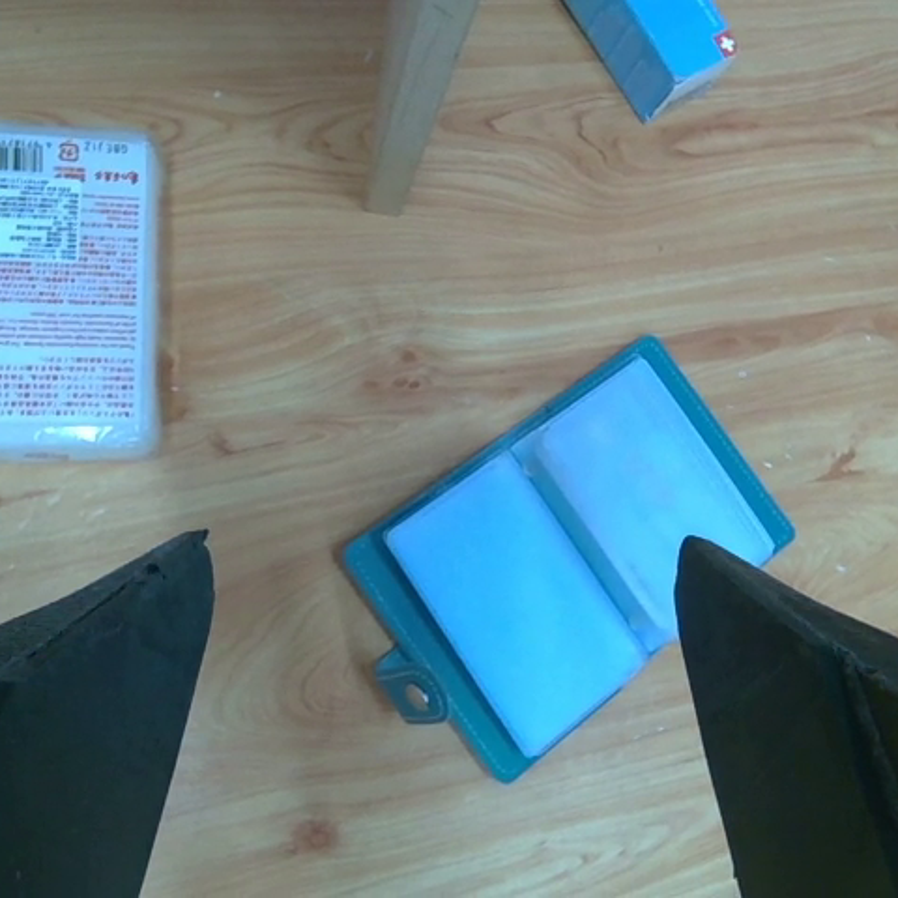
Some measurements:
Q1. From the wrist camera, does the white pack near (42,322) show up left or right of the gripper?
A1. left

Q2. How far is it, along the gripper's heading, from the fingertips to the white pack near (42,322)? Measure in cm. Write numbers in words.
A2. twelve centimetres

